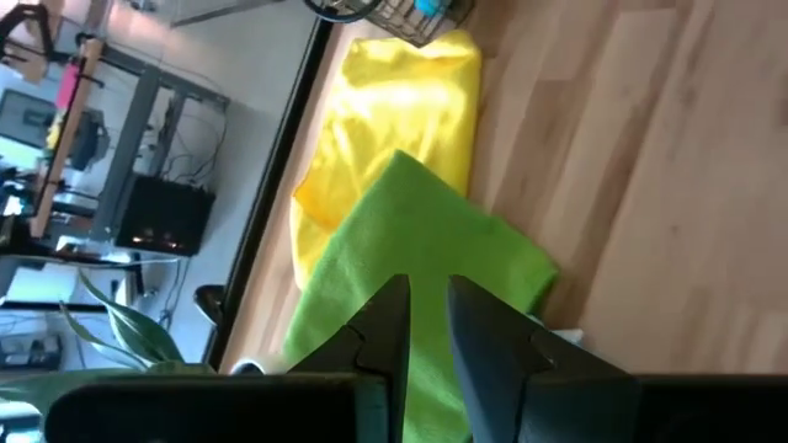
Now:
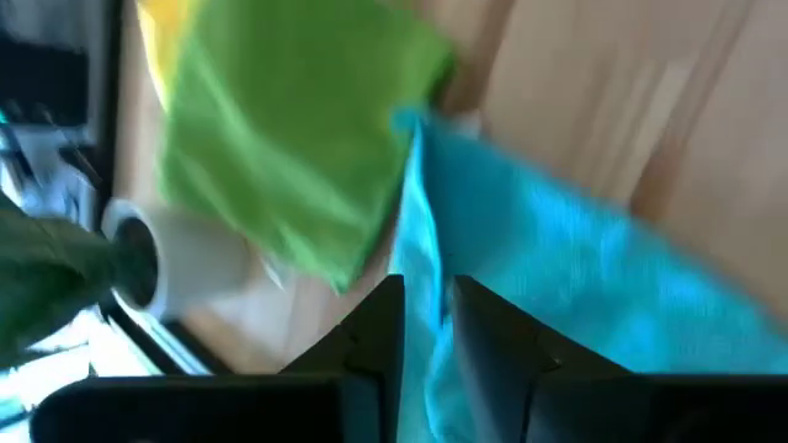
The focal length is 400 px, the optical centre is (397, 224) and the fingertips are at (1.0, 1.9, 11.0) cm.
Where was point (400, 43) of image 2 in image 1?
[509, 256]
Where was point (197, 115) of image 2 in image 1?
[331, 296]
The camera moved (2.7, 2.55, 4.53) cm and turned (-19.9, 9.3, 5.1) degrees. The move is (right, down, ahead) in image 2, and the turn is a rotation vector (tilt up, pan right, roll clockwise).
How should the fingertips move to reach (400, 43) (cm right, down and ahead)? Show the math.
Match in image 1: (509, 256)
Lens distortion: small
Without the rotation = (509, 256) rotated by (19.9, -9.3, -5.1) degrees = (440, 108)
Disparity in y = 108 - 43 = 65 px
Pixels from centre = 108 - 224 = -116 px
Depth = (focal length * move down - pixels from centre * move ahead) / disparity = (400 * 2.55 - (-116) * 4.53) / 65 = (1020 - (-525.48)) / 65 = 1545.48 / 65 = 23.8 cm
Right of the camera = (x - centre x) * depth / focal length = (400 - 397) * 23.8 / 400 = 0.2 cm
Down from the camera = (y - centre y) * depth / focal length = (43 - 224) * 23.8 / 400 = -10.8 cm
Offset = (right, down, depth) - fingertips = (0.2, -10.8, 23.8) - (1.0, 1.9, 11.0) = (-0.8, -12.7, 12.8) cm
Is that point where the fingertips would close? no
